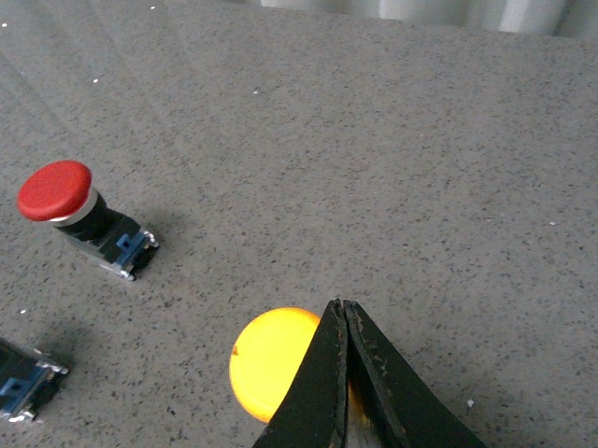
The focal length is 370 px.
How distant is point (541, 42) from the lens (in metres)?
0.317

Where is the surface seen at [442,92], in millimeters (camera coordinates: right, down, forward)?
(116, -110, 301)

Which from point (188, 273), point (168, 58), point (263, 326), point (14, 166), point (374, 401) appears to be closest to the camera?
point (374, 401)

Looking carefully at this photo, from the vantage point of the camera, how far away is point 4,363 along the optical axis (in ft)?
0.585

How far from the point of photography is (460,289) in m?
0.210

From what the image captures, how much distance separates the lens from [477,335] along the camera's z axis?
19.5cm

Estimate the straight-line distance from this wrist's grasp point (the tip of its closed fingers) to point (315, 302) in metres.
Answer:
0.120

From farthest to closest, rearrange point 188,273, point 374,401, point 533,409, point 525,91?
point 525,91
point 188,273
point 533,409
point 374,401

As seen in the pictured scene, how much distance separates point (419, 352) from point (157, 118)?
0.292m

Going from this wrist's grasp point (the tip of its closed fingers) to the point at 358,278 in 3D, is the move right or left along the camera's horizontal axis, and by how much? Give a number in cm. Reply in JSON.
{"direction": "right", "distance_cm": 2.7}

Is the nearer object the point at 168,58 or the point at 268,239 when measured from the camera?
the point at 268,239

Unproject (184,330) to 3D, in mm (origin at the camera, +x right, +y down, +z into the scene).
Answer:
(-68, 61, 220)

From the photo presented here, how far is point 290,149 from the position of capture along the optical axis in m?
0.291

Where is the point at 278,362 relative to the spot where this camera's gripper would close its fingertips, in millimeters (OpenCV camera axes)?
(-15, 23, 26)

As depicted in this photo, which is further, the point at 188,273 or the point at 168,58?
the point at 168,58

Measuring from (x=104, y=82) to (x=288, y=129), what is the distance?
0.729 ft

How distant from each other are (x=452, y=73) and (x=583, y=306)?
210mm

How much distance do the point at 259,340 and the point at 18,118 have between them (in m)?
0.391

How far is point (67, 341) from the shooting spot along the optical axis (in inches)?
8.91

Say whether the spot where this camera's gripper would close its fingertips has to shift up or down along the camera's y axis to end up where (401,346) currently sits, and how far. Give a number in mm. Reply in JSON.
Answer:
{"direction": "down", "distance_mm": 41}

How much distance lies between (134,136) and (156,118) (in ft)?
0.089

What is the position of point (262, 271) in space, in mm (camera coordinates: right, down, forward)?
(-24, 27, 235)

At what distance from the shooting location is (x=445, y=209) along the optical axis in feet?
0.787

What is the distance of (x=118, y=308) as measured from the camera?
0.233 m

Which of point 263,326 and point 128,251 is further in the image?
point 128,251

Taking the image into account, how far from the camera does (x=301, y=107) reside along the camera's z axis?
317 mm

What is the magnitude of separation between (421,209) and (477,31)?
21.4 centimetres
